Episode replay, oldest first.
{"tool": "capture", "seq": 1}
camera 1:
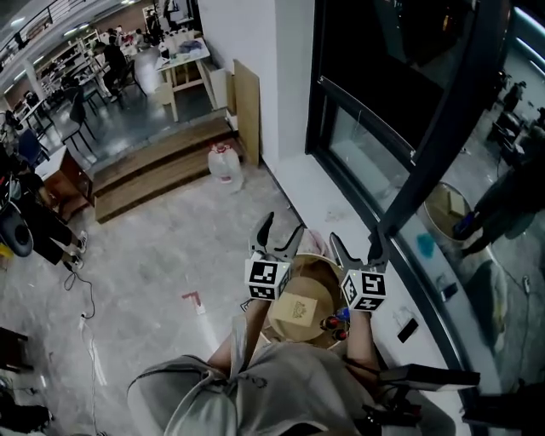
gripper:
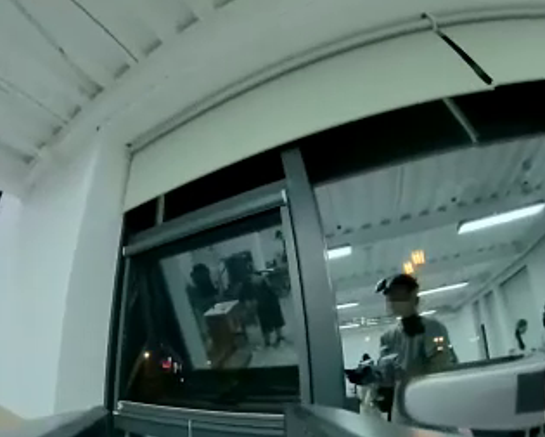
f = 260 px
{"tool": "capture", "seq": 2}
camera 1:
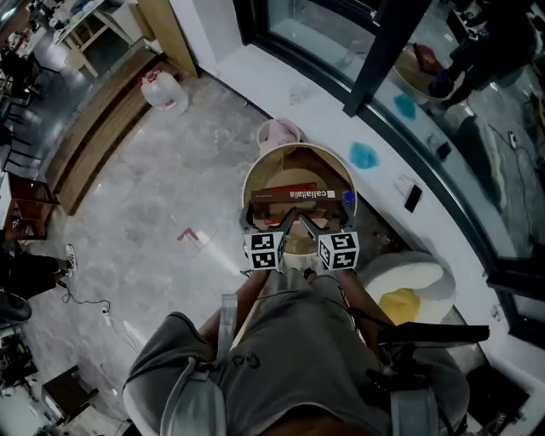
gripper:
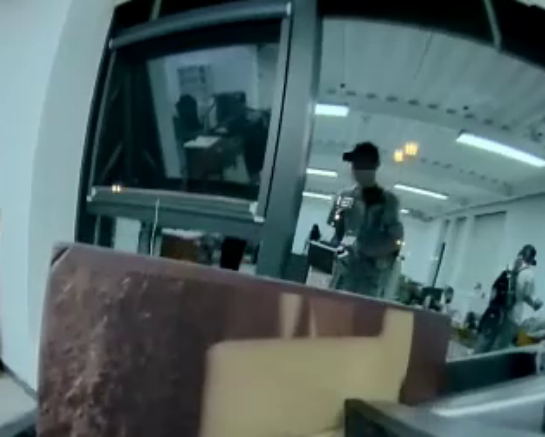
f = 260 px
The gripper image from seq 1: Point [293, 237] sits 0.90 m from the camera.
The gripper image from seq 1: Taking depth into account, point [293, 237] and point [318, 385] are 0.47 m apart.
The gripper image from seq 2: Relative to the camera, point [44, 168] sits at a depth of 0.81 m.
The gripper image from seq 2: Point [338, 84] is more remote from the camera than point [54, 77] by 2.25 m.
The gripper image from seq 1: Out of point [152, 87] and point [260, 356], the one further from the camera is point [152, 87].
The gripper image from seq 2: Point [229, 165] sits 0.93 m from the camera.
